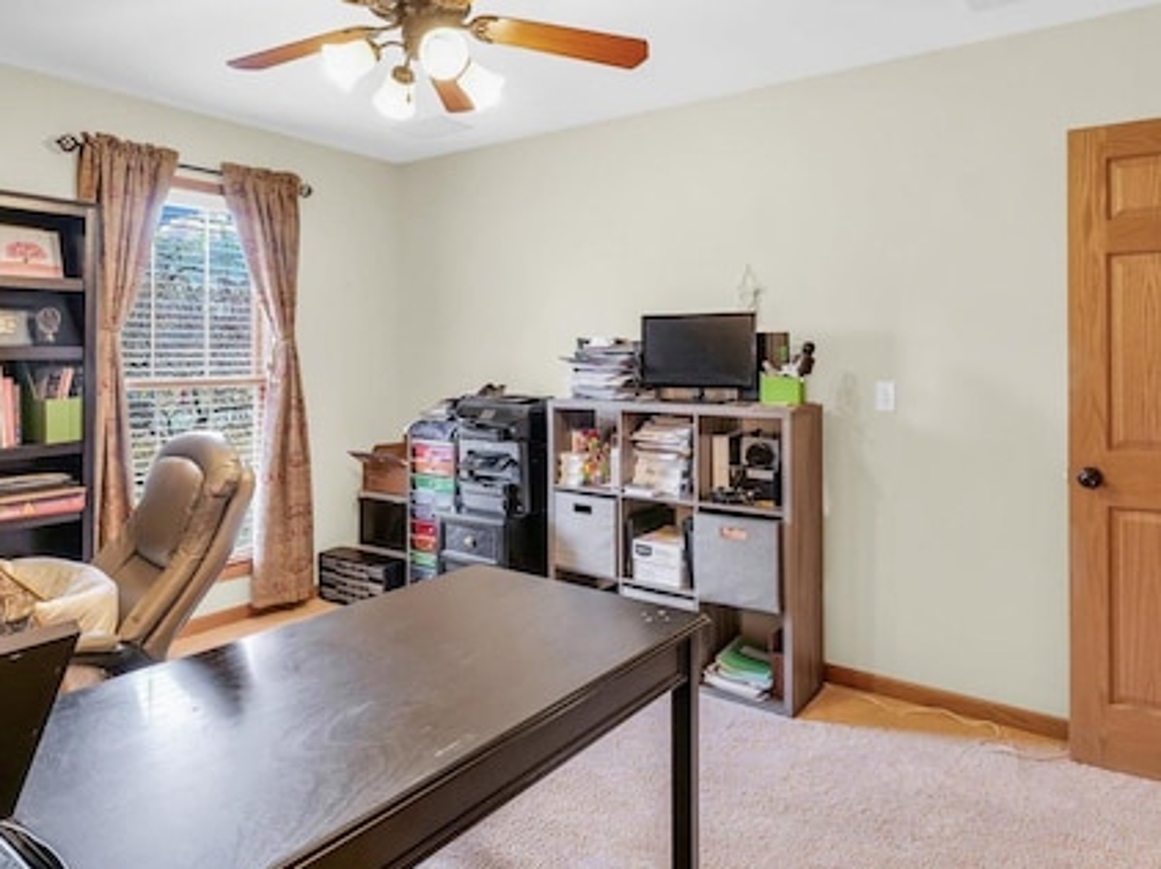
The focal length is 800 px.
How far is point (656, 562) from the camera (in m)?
3.36
